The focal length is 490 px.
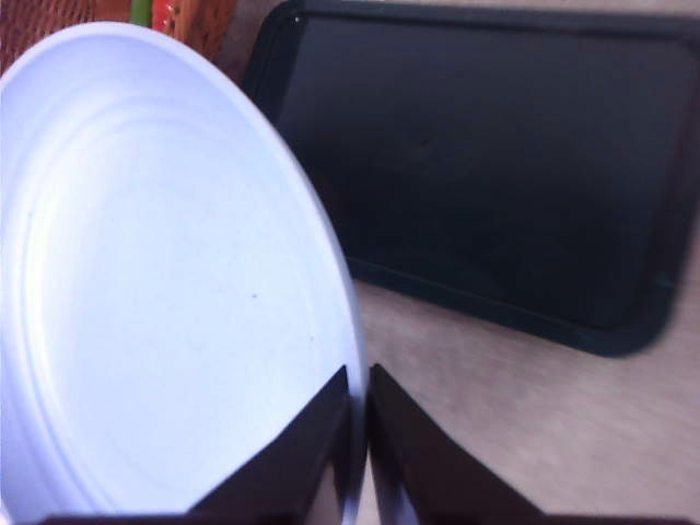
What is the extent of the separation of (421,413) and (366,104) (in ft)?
0.771

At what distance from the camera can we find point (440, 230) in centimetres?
26.3

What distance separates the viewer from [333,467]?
0.084m

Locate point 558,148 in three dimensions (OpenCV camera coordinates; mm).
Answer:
(99, -56, 245)

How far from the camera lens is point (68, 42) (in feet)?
0.489

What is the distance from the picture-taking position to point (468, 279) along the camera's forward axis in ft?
0.827

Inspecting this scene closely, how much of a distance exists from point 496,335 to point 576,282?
0.045 metres

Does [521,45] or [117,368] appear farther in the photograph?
[521,45]

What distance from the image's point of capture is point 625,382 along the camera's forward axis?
0.219m

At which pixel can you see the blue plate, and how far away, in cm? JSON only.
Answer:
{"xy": [153, 284], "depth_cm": 17.5}

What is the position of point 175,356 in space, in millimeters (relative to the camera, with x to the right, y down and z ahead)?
(-64, 33, 172)

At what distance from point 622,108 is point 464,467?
0.220 m

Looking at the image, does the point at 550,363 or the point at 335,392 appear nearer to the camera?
the point at 335,392

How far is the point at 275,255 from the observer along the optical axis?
0.146 meters

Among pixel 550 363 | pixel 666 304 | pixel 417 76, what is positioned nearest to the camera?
pixel 666 304

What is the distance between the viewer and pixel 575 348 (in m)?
0.225

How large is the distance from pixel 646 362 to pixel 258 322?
0.564ft

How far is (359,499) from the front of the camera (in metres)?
0.103
